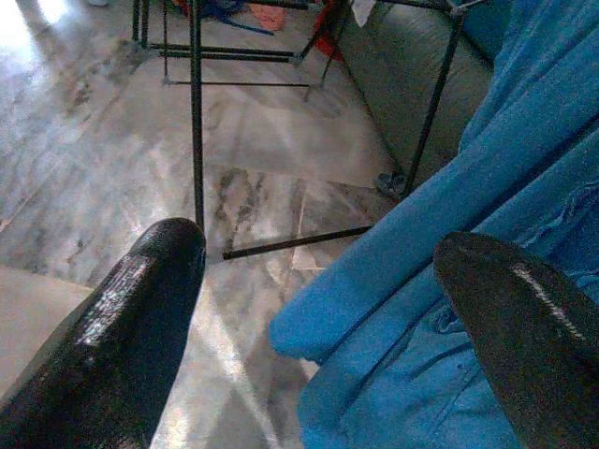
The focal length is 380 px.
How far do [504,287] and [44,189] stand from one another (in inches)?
38.76

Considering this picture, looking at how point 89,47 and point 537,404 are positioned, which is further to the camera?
point 89,47

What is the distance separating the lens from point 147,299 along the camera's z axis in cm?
6.6

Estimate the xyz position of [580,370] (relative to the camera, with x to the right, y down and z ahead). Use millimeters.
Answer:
(43, 23, 58)

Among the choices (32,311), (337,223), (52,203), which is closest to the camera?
(32,311)

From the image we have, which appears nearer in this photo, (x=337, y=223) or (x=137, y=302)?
(x=137, y=302)

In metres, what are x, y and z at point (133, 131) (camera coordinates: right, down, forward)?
(-0.450, -0.245, 1.008)

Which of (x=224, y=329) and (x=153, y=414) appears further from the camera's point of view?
(x=224, y=329)

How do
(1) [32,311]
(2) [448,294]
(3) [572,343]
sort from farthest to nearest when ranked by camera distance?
(1) [32,311], (2) [448,294], (3) [572,343]

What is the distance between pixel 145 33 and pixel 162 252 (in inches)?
48.36

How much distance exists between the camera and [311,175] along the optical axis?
3.659 feet

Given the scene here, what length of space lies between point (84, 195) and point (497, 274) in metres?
0.950

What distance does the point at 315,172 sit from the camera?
3.708 ft

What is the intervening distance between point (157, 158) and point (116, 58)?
42.8 cm

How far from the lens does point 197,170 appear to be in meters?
0.699

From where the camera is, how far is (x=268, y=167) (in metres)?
1.079

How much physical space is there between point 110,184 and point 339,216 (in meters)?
0.583

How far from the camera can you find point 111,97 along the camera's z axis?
1.057 m

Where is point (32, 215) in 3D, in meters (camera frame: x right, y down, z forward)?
(-0.571, -0.017, 0.798)

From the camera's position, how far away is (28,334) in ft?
2.196

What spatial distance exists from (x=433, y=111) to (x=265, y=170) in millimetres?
464

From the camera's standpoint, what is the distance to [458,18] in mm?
782

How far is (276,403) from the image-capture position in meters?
0.731
